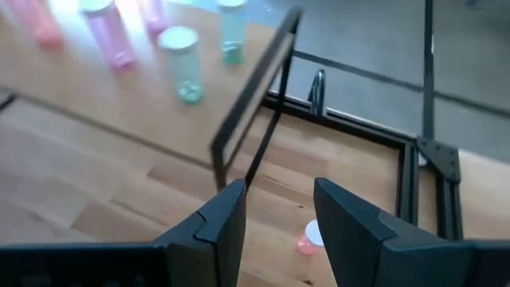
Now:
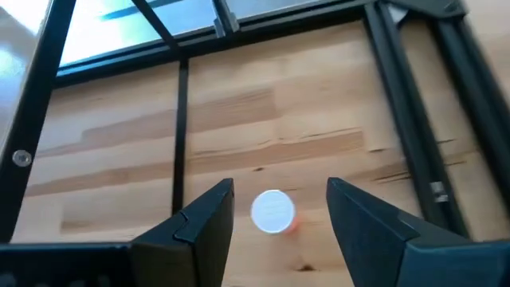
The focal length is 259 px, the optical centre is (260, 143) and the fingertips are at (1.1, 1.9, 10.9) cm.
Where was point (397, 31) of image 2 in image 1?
[418, 169]
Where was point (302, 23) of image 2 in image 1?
[364, 133]
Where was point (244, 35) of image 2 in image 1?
[326, 120]
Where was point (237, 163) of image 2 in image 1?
[288, 195]
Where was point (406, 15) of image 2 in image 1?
[426, 163]
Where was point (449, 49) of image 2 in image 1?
[443, 197]
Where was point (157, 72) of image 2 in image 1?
[257, 109]
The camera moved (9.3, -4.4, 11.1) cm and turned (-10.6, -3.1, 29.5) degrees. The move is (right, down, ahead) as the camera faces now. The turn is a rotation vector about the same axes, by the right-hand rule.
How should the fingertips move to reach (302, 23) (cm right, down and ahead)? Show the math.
In image 1: (364, 133)
Lens distortion: small
With the camera's turn undone = (364, 133) rotated by (10.6, 3.1, -29.5) degrees = (353, 28)
Disparity in x = 353 - 302 = 51 px
Pixels from centre = 353 - 260 = 93 px
Depth = (focal length * move right - pixels from centre * move ahead) / disparity = (259 * 9.3 - 93 * 11.1) / 51 = (2408.7 - 1032.3) / 51 = 1376.4 / 51 = 27.0 cm
Right of the camera = (x - centre x) * depth / focal length = (302 - 260) * 27.0 / 259 = 4.4 cm
Down from the camera = (y - centre y) * depth / focal length = (23 - 143) * 27.0 / 259 = -12.5 cm
From the fingertips = (right, down, depth) - fingertips = (4.4, -12.5, 27.0) - (1.1, 1.9, 10.9) = (3.3, -14.4, 16.1) cm
Between the fingers? no
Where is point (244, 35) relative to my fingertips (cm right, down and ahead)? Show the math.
In image 1: (326, 120)
Lens distortion: small
With the camera's turn undone = (326, 120) rotated by (10.6, 3.1, -29.5) degrees = (310, 36)
Disparity in x = 310 - 244 = 66 px
Pixels from centre = 310 - 260 = 50 px
Depth = (focal length * move right - pixels from centre * move ahead) / disparity = (259 * 9.3 - 50 * 11.1) / 66 = (2408.7 - 555) / 66 = 1853.7 / 66 = 28.1 cm
Right of the camera ~ -1.8 cm
Down from the camera ~ -11.9 cm
From the fingertips = (right, down, depth) - fingertips = (-1.8, -11.9, 28.1) - (1.1, 1.9, 10.9) = (-2.9, -13.8, 17.2) cm
Between the fingers? no
